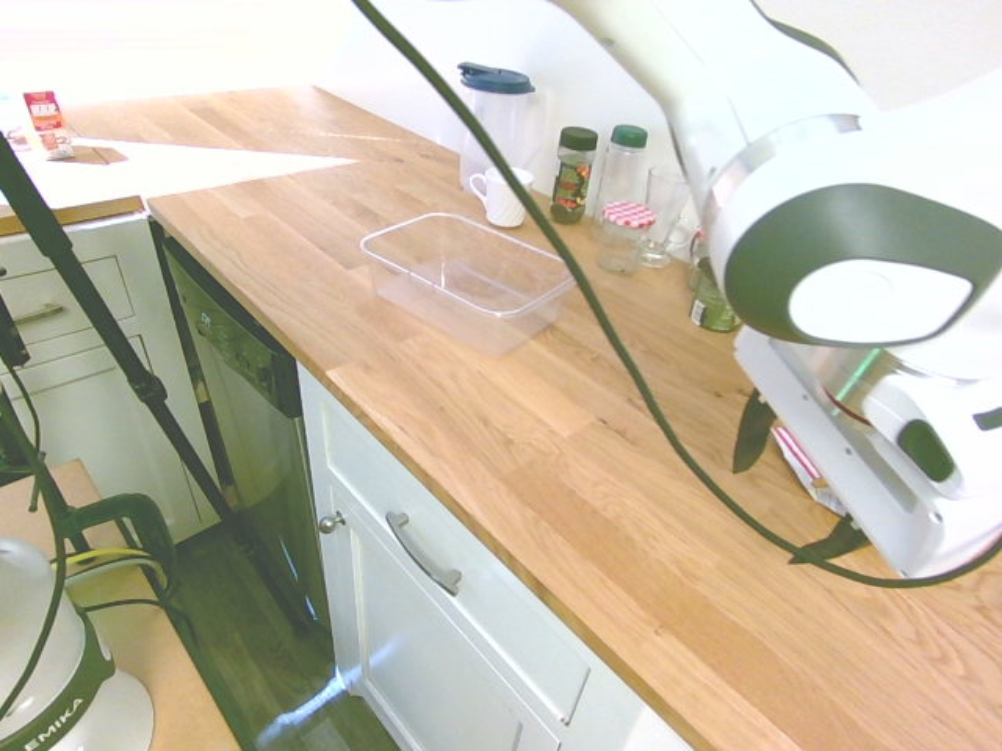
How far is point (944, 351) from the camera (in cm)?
29.8
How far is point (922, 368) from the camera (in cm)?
30.6
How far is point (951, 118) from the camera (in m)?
0.242
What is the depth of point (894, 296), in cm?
25.3
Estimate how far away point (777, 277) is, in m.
0.258
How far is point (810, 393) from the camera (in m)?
0.405
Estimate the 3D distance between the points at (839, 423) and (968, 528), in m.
0.091
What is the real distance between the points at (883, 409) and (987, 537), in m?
0.087
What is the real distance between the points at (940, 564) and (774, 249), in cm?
21.2
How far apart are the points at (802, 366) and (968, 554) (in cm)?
13.9
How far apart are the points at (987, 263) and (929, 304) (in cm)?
2.4
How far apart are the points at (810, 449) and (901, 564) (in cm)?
8.6
